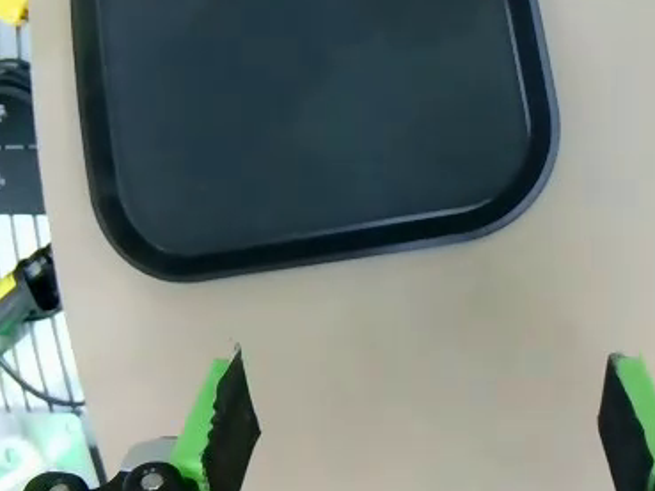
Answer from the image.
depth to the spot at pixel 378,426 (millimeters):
357
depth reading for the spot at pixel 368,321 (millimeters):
351
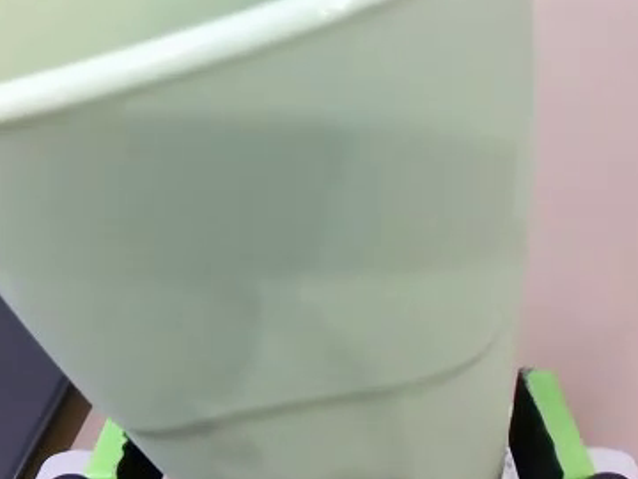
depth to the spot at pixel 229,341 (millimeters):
67
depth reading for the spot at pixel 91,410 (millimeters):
228
